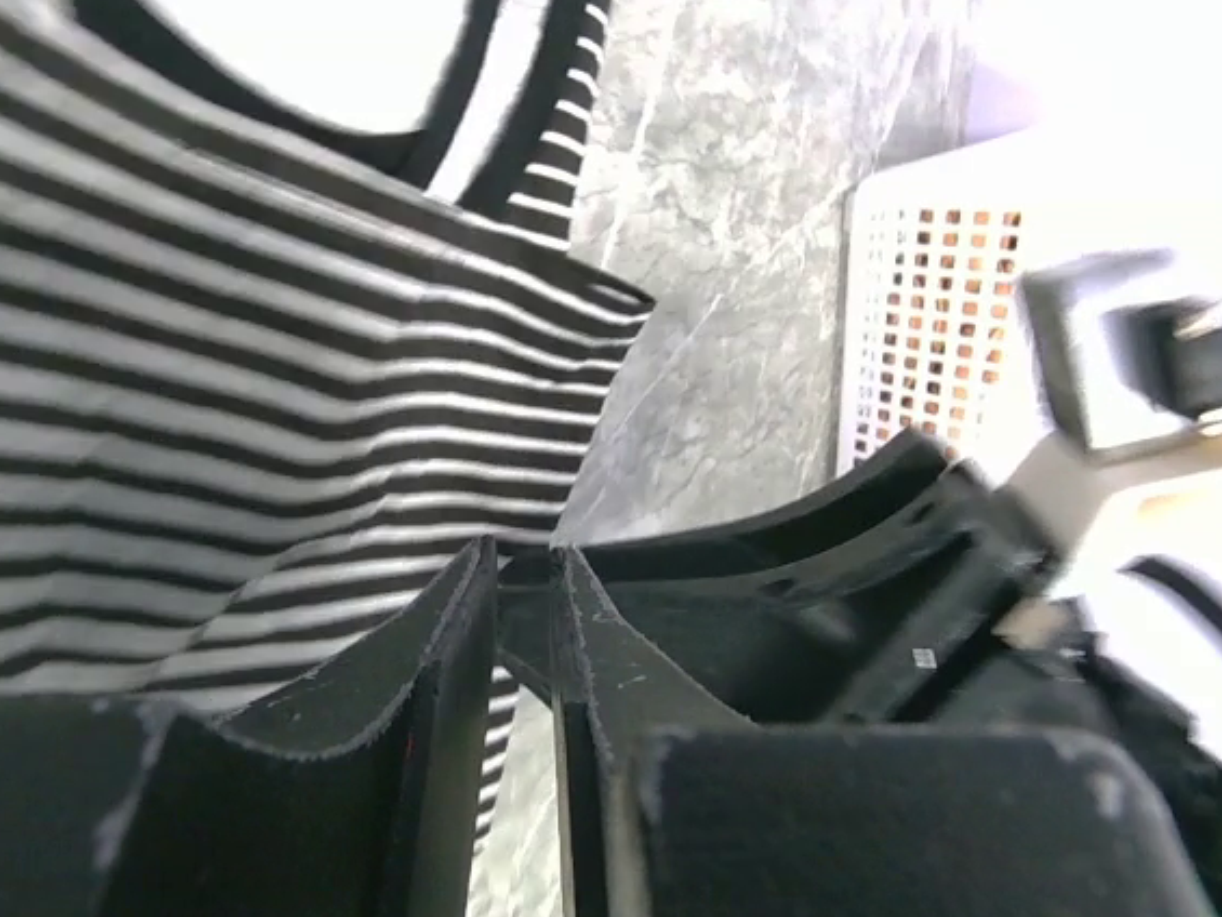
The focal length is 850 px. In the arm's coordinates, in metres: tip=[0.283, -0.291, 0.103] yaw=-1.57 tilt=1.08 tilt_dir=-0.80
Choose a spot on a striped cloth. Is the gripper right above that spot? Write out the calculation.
Striped cloth: pixel (204, 383)
Spot straight below the gripper: (238, 487)
Offset right in the image: about -0.007 m
Offset up in the image: about 0.026 m
Image right, in the arm's axes = (cos(yaw), sin(yaw)) = (cos(-1.57), sin(-1.57)) = (0.001, -1.000)
Image up, in the arm's axes = (-sin(yaw), cos(yaw)) = (1.000, 0.001)
Move = offset right * image right + offset up * image up = -0.007 * (0.001, -1.000) + 0.026 * (1.000, 0.001) = (0.026, 0.007) m
Target = tip + move = (0.283, -0.291) + (0.026, 0.007) = (0.309, -0.284) m
Length of the move = sqrt(0.026^2 + 0.007^2) = 0.027 m
Lined up (within 0.02 m)? 0.027 >= 0.02, so no
